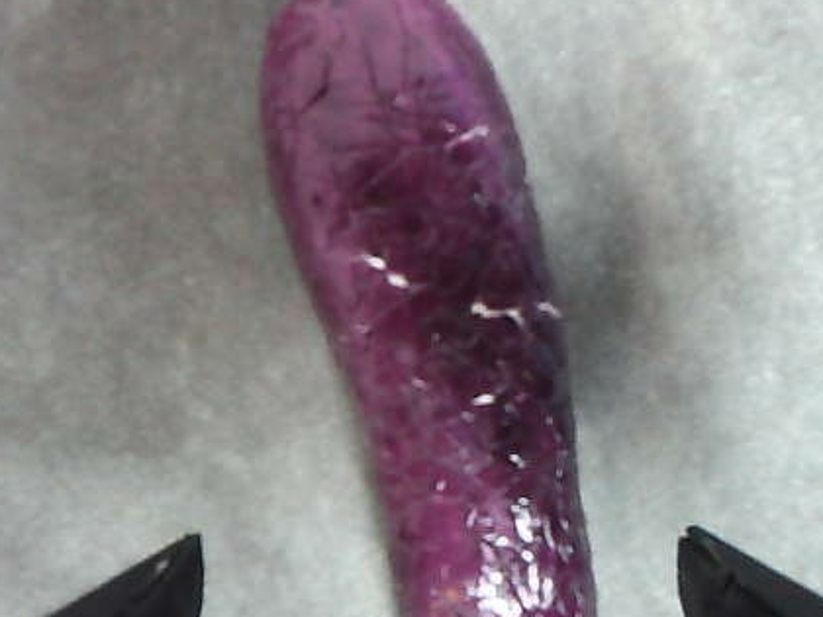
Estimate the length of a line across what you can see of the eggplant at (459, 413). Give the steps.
Actual size ≈ 3.0 cm
Edge pixels: (364, 440), (565, 385)
Size in pixels = sqrt((565 - 364)^2 + (440 - 385)^2) = 208 px
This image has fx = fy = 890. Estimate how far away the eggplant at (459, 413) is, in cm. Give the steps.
Distance from the camera = focal length * actual size / size in pixels = 890 * 3.0 / 208 = 12.8 cm
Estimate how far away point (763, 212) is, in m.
0.163
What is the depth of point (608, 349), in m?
0.162
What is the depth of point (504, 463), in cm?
12.4
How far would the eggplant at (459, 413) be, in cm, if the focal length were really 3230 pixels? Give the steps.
Distance from the camera = focal length * actual size / size in pixels = 3230 * 3.0 / 208 = 46.6 cm
